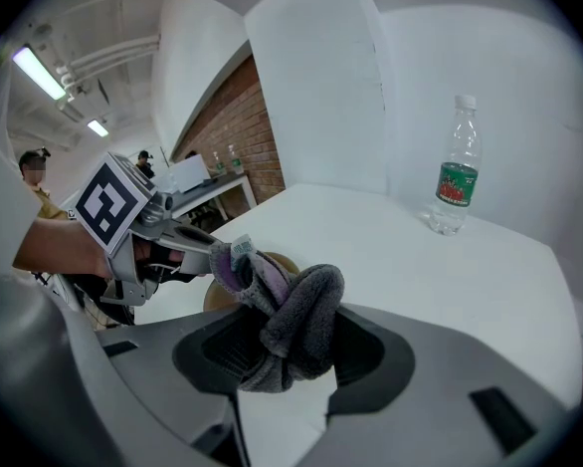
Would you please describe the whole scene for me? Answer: A wide-angle view shows a gripper above a white table, with a bunched grey cloth between its dark jaws and a second hand-held device with a black-and-white square marker reaching in from the left. A clear plastic bottle with a green and red label stands on the right side of the table. Behind are white walls, a section of brick wall, another table and a couple of people in the distance.
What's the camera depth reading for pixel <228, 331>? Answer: Estimated at 7.0 cm.
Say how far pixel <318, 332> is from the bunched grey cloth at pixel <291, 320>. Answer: It's about 1.8 cm.
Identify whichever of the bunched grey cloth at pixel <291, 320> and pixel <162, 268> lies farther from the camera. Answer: Pixel <162, 268> is further.
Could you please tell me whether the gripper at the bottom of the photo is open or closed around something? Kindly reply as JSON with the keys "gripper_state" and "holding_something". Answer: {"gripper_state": "closed", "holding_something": true}
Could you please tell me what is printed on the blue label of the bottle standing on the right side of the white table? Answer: The label is green and red, not blue; its print isn't legible.
